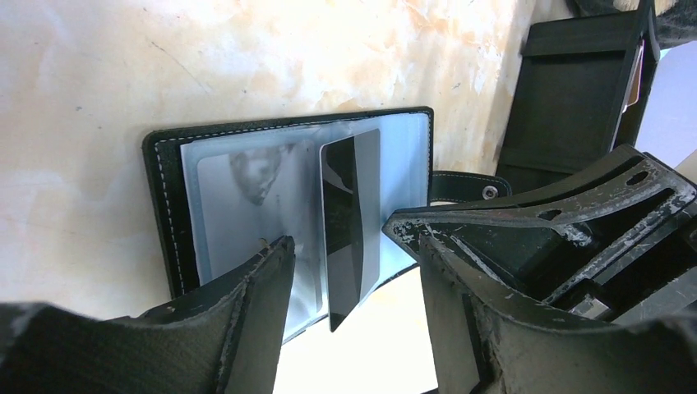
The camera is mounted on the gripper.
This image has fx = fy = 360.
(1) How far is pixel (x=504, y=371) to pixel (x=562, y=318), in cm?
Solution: Roughly 1.8 cm.
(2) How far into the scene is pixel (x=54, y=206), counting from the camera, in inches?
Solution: 3.9 in from the camera.
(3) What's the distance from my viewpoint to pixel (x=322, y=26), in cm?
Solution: About 15.0 cm.
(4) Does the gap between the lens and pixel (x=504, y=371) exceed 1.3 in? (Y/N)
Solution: Y.
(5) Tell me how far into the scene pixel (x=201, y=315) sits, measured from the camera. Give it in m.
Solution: Estimated at 0.069 m.
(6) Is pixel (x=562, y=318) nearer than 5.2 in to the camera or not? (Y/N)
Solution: Y.
